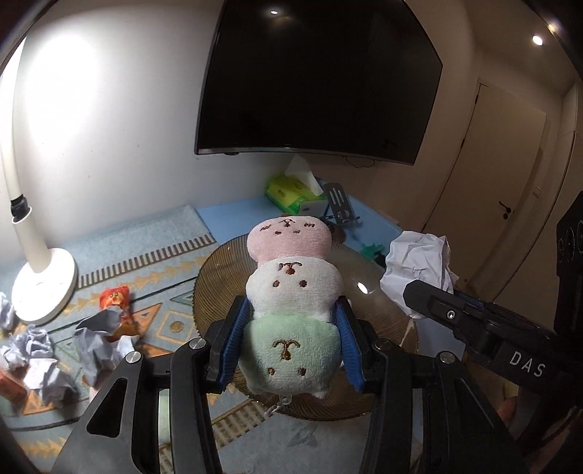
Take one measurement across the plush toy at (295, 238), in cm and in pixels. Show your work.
True size ≈ 5.6 cm
Opposite edges: (247, 244), (330, 234)
Apparent size = √((330 - 247)² + (244 - 234)²) = 84 px
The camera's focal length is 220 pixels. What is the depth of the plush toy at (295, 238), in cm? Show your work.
Depth = focal length × true size / apparent size = 220 × 5.6 / 84 = 14.7 cm
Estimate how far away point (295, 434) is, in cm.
17.0
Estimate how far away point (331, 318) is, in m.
0.109
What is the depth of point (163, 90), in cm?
26.0
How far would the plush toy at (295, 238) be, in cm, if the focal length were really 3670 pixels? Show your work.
Depth = focal length × true size / apparent size = 3670 × 5.6 / 84 = 244.7 cm
